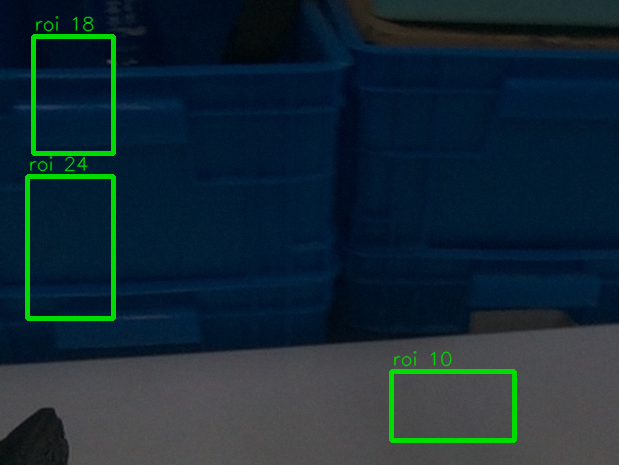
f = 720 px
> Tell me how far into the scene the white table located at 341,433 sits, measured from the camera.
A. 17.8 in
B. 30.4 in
A
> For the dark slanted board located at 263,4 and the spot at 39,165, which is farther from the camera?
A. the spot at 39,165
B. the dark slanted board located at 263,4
B
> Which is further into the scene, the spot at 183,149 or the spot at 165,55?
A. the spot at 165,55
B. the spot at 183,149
A
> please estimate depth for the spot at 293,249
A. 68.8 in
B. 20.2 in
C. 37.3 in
B
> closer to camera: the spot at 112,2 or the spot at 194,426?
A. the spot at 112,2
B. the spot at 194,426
B
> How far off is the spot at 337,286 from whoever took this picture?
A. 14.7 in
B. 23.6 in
B
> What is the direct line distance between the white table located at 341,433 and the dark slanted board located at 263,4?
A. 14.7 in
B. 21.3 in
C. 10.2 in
A
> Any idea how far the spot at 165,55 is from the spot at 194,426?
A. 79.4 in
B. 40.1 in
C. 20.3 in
C
